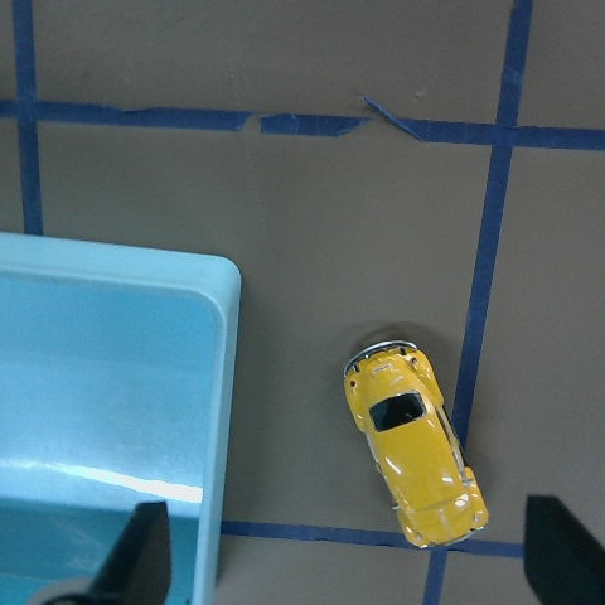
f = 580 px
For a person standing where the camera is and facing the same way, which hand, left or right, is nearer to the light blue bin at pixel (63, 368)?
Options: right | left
left
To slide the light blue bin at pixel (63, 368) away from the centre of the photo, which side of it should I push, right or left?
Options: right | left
right
